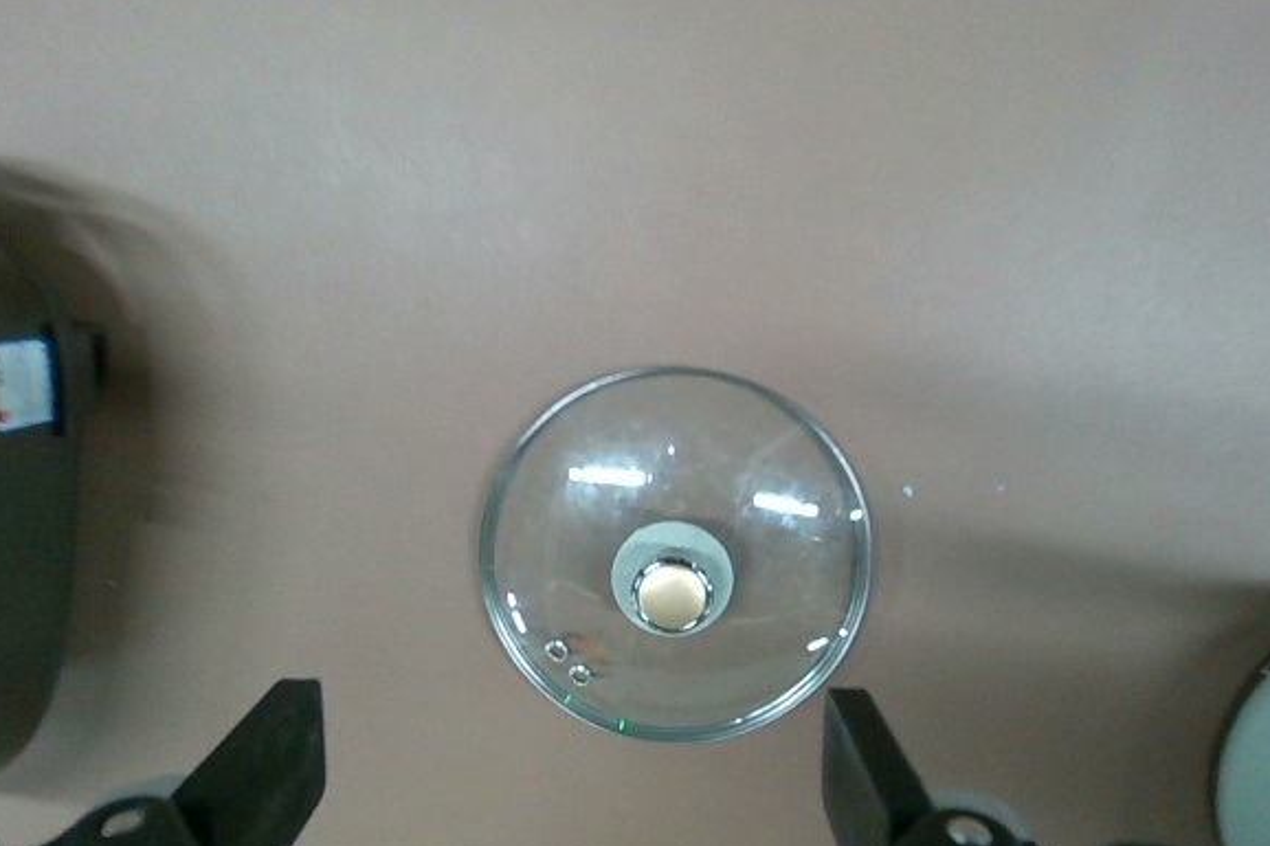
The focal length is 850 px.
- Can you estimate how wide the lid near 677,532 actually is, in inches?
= 9.5
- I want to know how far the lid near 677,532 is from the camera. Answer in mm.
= 493
